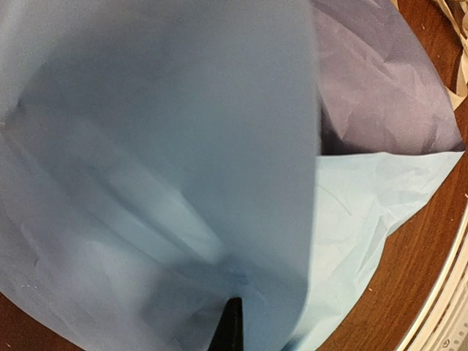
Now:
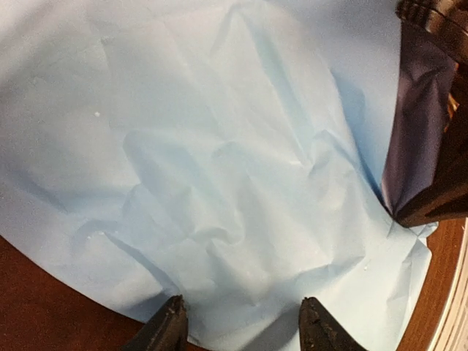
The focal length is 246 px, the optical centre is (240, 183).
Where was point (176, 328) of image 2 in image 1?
on the gripper
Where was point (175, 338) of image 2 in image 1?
on the gripper
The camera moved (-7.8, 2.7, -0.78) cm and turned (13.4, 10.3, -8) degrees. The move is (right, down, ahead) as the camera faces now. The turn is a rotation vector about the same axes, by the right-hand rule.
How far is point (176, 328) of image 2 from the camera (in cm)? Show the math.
Same point in image 1: it moves with the camera, so can't triangulate
Depth by eye ≈ 8.0 cm
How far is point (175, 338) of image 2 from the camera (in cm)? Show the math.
Same point in image 1: it moves with the camera, so can't triangulate
Depth by eye ≈ 7.9 cm
